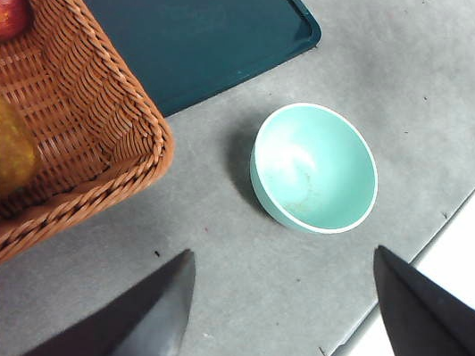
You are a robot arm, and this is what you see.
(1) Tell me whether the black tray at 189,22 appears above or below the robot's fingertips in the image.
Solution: In the image, the black tray at 189,22 is above the robot's fingertips.
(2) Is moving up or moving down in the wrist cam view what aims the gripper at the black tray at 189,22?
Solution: Needs to go up.
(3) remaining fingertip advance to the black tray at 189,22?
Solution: Still 13.0 inches.
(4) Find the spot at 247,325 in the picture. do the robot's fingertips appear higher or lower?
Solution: The robot's fingertips are higher in the picture.
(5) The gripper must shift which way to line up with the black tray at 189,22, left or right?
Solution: The black tray at 189,22? left.
